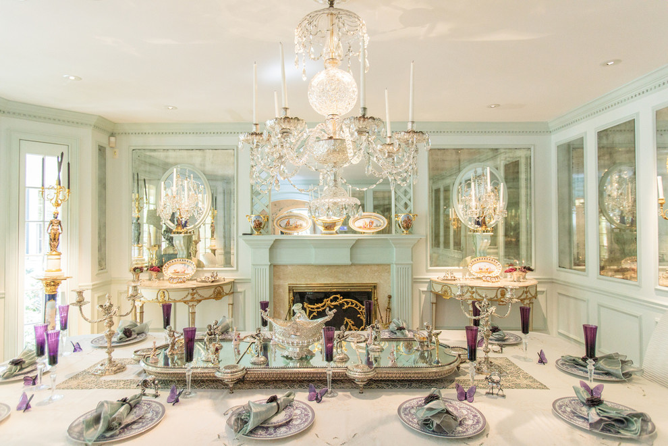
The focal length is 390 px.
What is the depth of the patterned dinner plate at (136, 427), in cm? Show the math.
Opposite edges: (67, 433), (165, 412)
Physical size ~ 31.8 cm
Size in pixels = sqrt((165 - 67)**2 + (433 - 412)**2) = 100 px
Depth = focal length * physical size / size in pixels = 390 * 31.8 / 100 = 124.0 cm
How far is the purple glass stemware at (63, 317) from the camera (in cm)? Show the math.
Opposite edges: (64, 305), (64, 330)
Physical size ~ 13.3 cm
Size in pixels = 330 - 305 = 25 px
Depth = focal length * physical size / size in pixels = 390 * 13.3 / 25 = 207.5 cm
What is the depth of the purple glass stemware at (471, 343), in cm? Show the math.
Opposite edges: (471, 325), (471, 361)
Physical size ~ 13.8 cm
Size in pixels = 361 - 325 = 36 px
Depth = focal length * physical size / size in pixels = 390 * 13.8 / 36 = 149.5 cm
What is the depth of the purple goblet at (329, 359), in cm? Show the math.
Opposite edges: (329, 326), (330, 397)
Physical size ~ 27.0 cm
Size in pixels = sqrt((330 - 329)**2 + (397 - 326)**2) = 71 px
Depth = focal length * physical size / size in pixels = 390 * 27.0 / 71 = 148.3 cm
